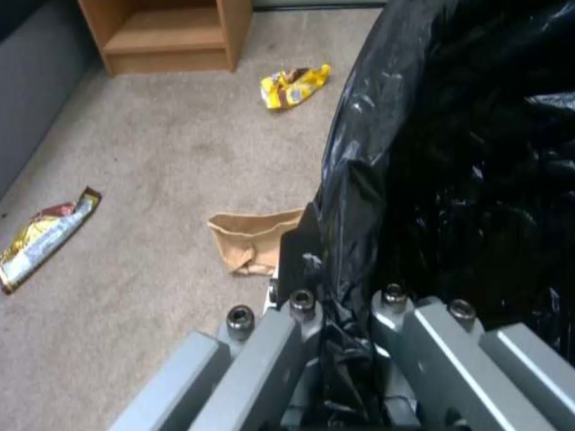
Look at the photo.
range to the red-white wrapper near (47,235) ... 57cm
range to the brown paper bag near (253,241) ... 50cm
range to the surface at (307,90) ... 77cm
